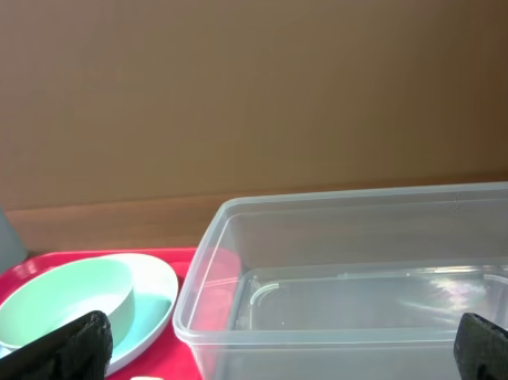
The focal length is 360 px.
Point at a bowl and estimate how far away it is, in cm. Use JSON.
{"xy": [89, 285], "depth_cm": 37.7}
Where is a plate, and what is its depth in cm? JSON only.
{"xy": [155, 277], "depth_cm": 39.3}
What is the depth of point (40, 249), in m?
0.514
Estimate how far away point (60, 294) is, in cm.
36.5
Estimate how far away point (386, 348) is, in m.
0.194
